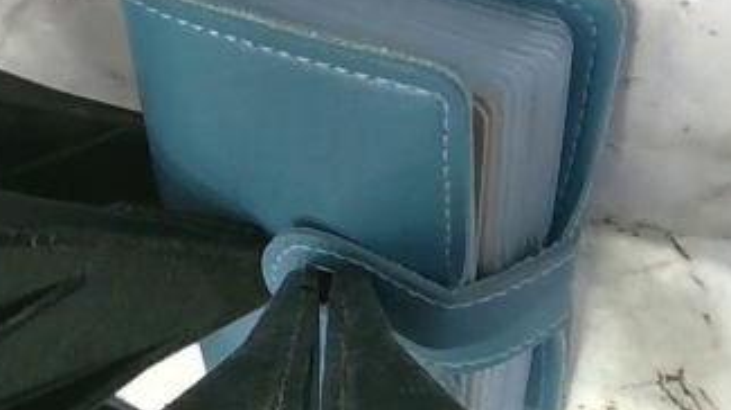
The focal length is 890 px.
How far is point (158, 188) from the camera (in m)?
0.162
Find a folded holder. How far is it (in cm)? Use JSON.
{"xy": [318, 120], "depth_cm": 12.5}
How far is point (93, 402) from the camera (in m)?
0.156
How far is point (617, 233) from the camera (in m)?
0.147
